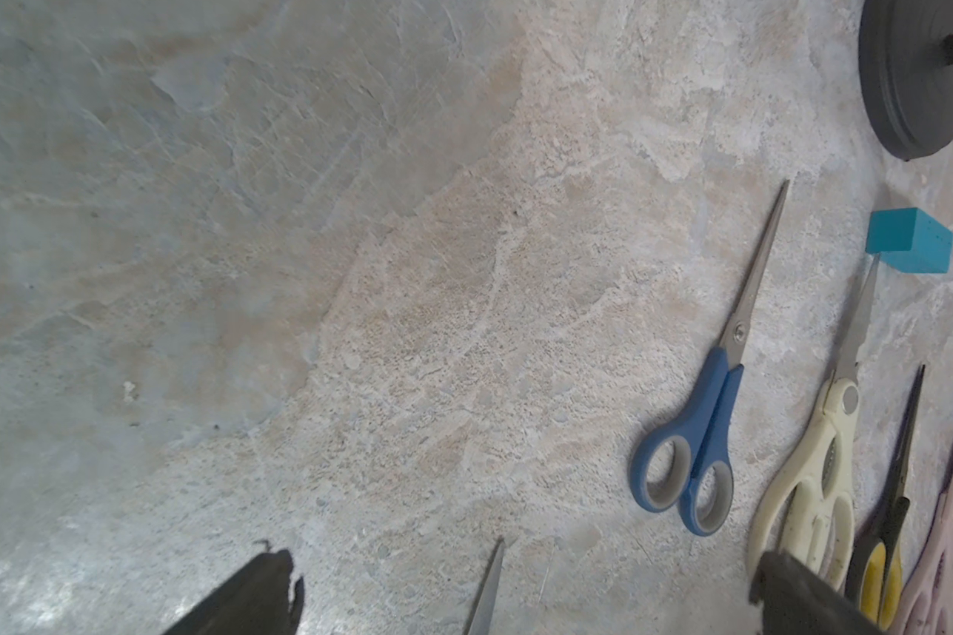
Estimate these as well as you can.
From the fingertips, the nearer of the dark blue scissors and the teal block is the dark blue scissors.
